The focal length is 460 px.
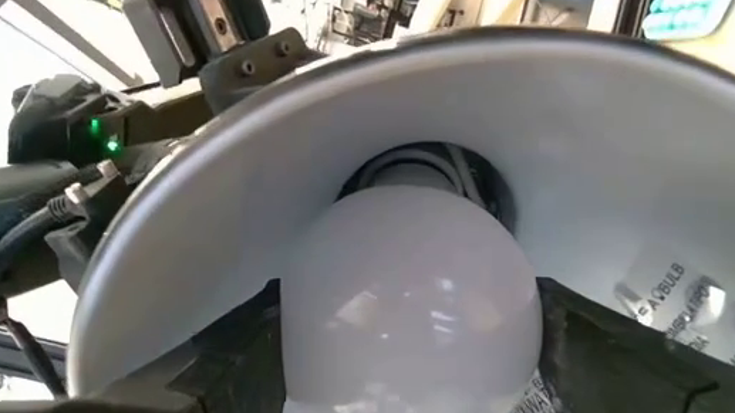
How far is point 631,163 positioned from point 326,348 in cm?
7.5

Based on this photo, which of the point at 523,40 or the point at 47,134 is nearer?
the point at 523,40

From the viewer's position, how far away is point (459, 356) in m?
0.088

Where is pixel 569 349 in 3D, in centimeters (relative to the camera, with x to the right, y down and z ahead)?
(3.9, 2.8, 8.8)

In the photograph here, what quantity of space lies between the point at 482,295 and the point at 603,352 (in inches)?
0.91

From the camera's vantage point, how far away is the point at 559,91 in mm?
83

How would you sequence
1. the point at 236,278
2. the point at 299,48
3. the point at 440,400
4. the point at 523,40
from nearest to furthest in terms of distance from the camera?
the point at 523,40 → the point at 440,400 → the point at 236,278 → the point at 299,48

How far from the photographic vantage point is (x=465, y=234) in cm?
9.2

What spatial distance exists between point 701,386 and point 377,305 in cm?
5.2

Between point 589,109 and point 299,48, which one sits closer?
point 589,109

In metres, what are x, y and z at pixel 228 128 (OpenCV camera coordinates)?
(-0.023, -0.013, 0.077)

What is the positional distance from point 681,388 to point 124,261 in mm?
91

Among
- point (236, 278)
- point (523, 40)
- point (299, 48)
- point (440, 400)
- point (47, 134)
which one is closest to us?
point (523, 40)

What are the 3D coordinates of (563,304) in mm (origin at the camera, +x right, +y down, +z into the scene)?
(39, 20, 91)

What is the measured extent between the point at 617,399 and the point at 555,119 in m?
0.054

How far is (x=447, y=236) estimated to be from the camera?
9.1cm

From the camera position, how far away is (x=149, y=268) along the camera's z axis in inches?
3.56

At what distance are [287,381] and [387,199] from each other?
0.139 feet

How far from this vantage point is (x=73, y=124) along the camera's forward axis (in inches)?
9.28

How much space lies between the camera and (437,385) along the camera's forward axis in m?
0.089

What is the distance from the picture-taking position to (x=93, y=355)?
0.087 m

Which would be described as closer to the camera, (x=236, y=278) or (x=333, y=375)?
(x=333, y=375)

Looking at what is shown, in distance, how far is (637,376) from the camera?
6.9 centimetres
